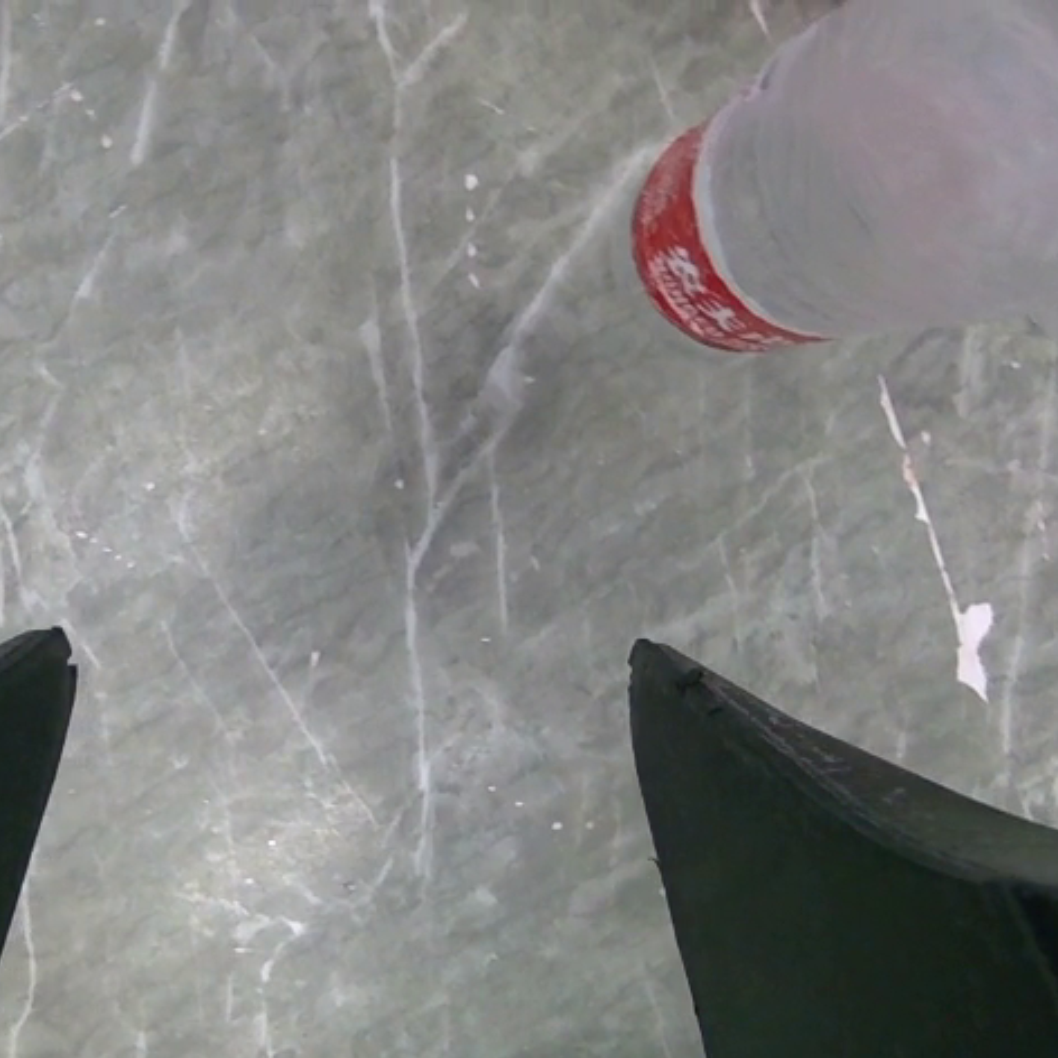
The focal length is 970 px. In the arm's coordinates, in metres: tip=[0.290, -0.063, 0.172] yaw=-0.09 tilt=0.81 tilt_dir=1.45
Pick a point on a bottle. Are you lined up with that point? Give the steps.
Bottle: at (1052, 162)
Spot straight below the gripper: (353, 561)
Error right in the image ≈ 0.092 m
Error up in the image ≈ 0.071 m
Image right, in the arm's axes = (cos(yaw), sin(yaw)) = (cos(-0.09), sin(-0.09)) = (0.996, -0.090)
Image up, in the arm's axes = (-sin(yaw), cos(yaw)) = (0.090, 0.996)
Move = error right × image right + error up × image up = 0.092 × (0.996, -0.090) + 0.071 × (0.090, 0.996) = (0.098, 0.062) m
Goal = tip + move = (0.290, -0.063) + (0.098, 0.062) = (0.388, -0.001) m
Length of the move = √(0.098² + 0.062²) = 0.116 m
Lined up (within 0.02 m)? 0.116 ≥ 0.02, so no
